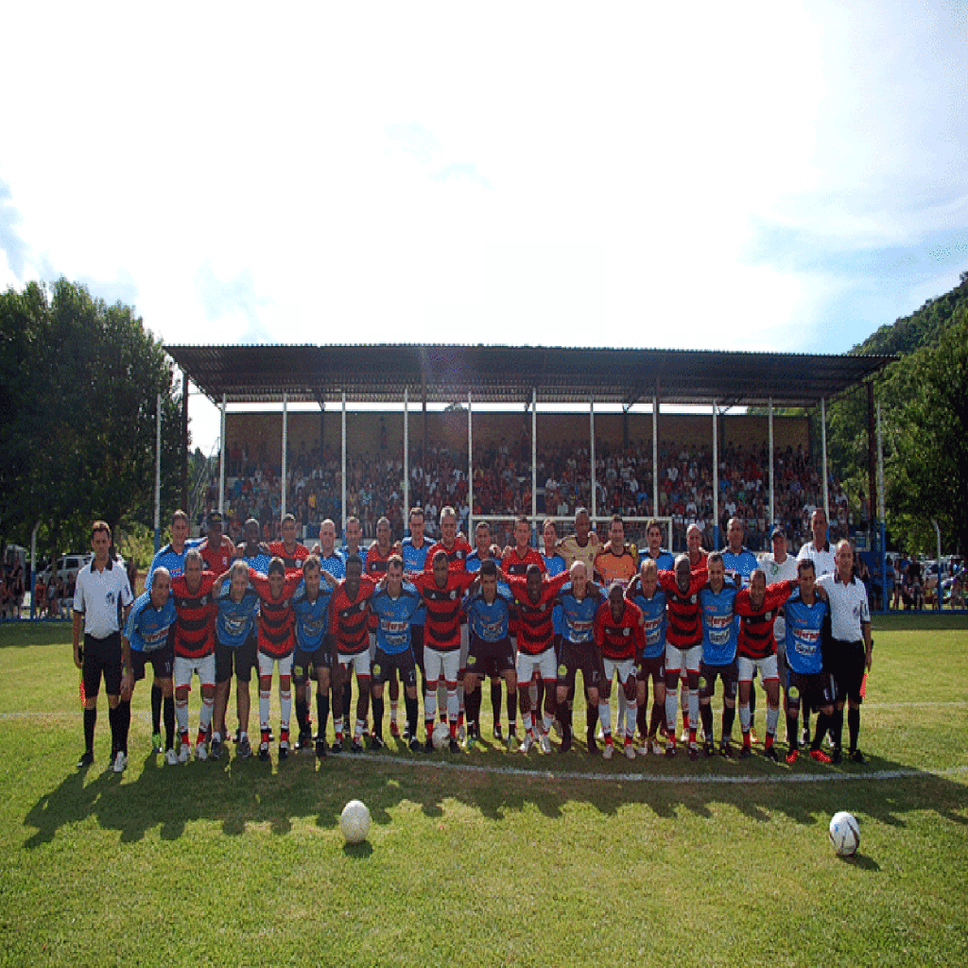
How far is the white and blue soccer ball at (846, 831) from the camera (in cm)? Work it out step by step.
Edge pixels: (844, 811), (844, 857)
Actual span ≈ 32.4 cm
Span in pixels = 857 - 811 = 46 px
Focal length ≈ 710 px
Depth = focal length × actual span / span in pixels = 710 × 32.4 / 46 = 500.1 cm
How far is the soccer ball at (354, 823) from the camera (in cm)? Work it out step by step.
Edge pixels: (356, 800), (356, 842)
Actual span ≈ 31.1 cm
Span in pixels = 842 - 800 = 42 px
Depth = focal length × actual span / span in pixels = 710 × 31.1 / 42 = 525.7 cm
